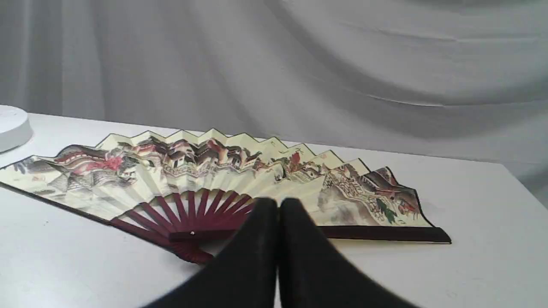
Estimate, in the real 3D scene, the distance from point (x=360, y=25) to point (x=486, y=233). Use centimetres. About 101 centimetres.
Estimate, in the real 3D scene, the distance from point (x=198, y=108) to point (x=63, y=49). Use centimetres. About 51 centimetres.
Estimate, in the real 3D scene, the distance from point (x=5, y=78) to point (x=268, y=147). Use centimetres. About 124 centimetres.
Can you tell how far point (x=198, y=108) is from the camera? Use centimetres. About 149 centimetres.
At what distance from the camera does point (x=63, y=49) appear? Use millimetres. About 1381 millimetres.
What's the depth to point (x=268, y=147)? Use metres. About 0.66 metres.
